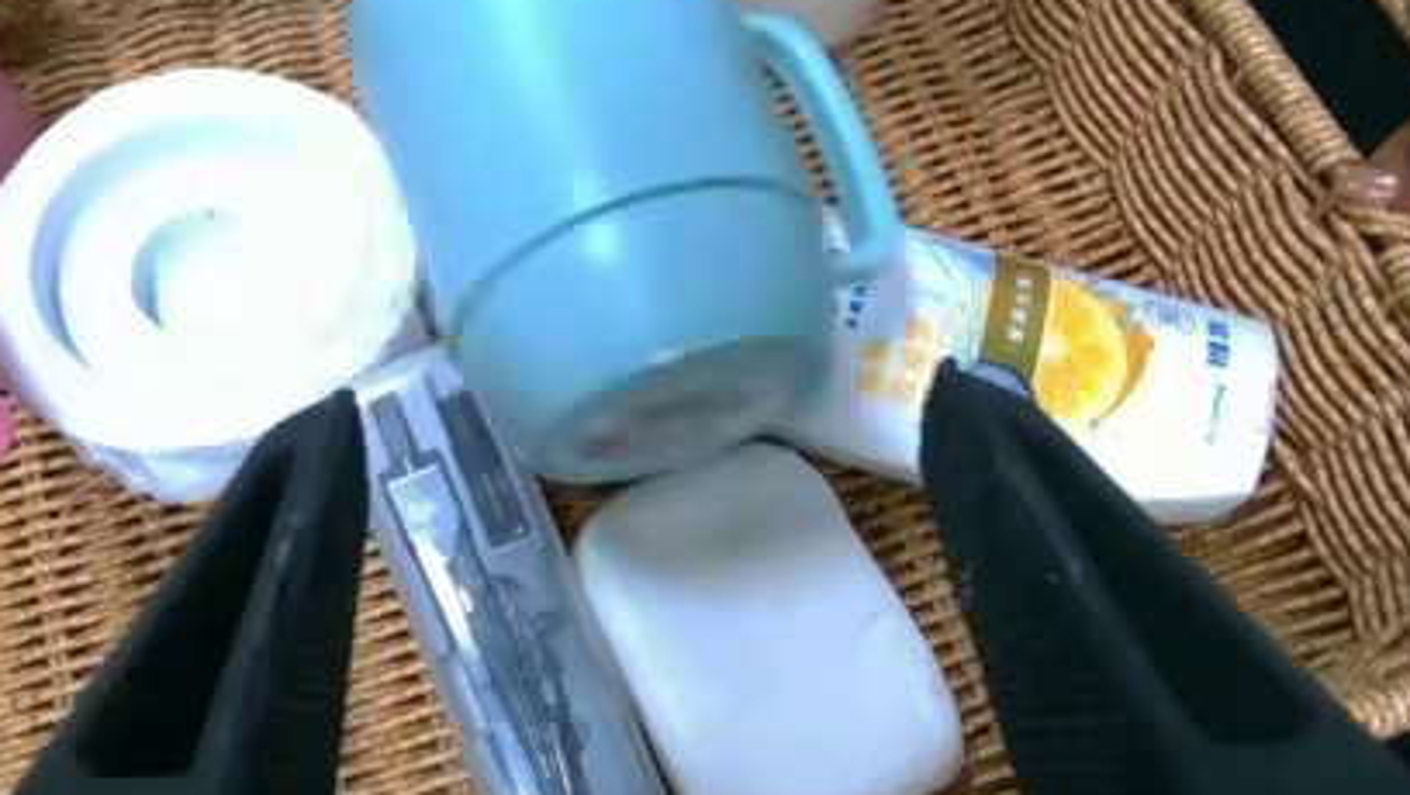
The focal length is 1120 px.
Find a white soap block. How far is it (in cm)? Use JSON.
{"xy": [762, 630], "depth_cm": 22.6}
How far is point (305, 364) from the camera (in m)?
0.249
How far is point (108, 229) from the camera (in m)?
0.264
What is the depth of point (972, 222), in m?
0.304
